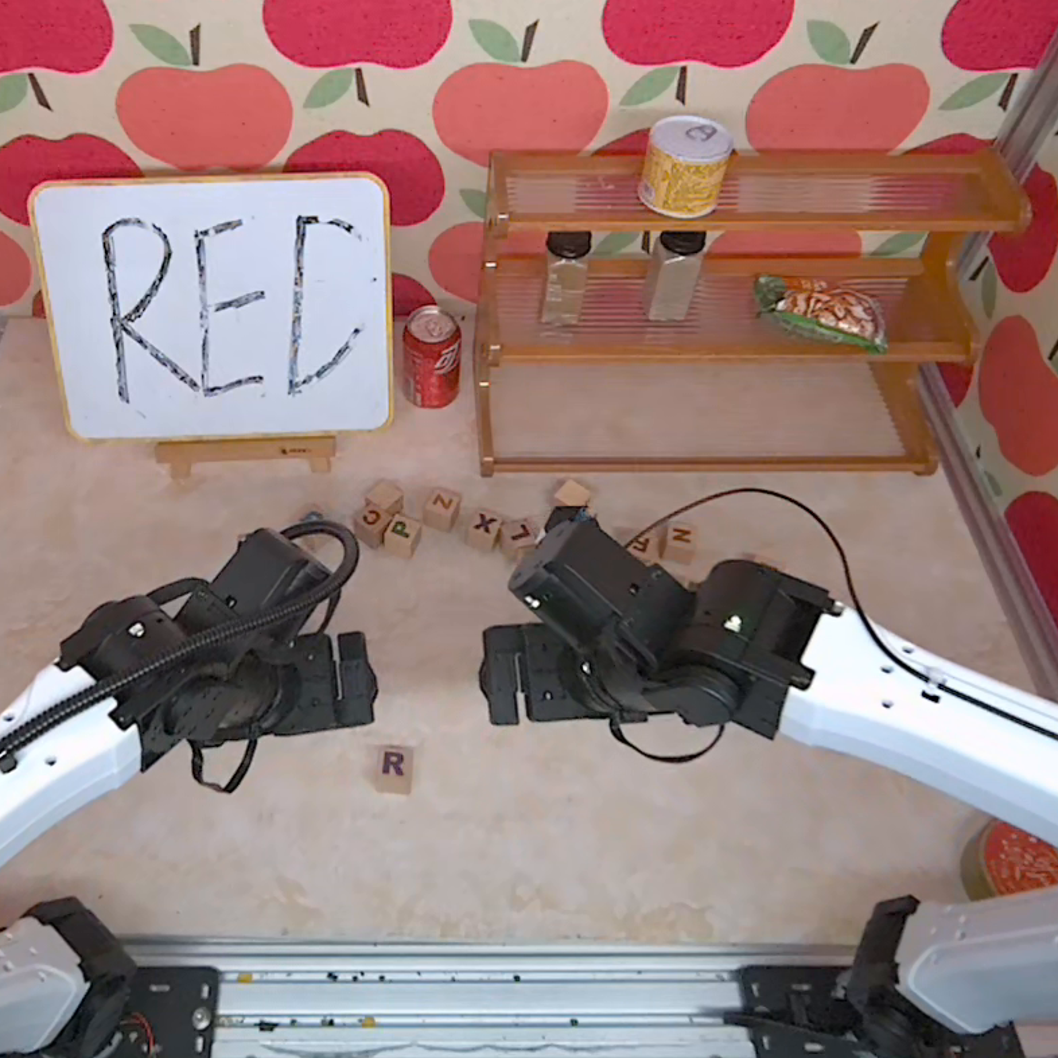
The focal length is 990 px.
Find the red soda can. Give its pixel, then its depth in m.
(432, 341), 1.070 m
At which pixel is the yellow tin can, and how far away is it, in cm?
(680, 181), 88.3 cm
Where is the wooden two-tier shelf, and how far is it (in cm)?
(797, 326), 96.5 cm
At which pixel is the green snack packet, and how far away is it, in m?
(844, 314), 0.952 m
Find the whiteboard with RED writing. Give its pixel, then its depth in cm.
(193, 307), 99.2 cm
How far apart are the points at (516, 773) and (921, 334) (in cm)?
63.7
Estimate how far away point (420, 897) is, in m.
0.811
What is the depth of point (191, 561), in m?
1.016
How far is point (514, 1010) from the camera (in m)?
0.767
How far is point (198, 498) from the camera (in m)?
1.064
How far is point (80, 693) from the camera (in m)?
0.509
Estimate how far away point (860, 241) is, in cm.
118.0
